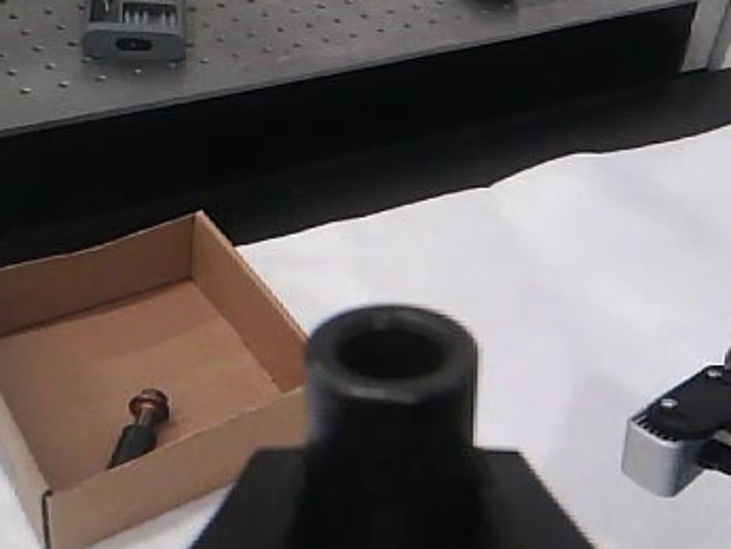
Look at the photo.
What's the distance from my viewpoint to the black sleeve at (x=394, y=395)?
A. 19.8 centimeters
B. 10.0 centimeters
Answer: B. 10.0 centimeters
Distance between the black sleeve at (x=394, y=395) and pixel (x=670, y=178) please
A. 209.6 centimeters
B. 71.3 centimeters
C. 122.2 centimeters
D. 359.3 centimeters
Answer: B. 71.3 centimeters
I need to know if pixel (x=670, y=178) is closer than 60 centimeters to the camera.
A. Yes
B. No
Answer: B. No
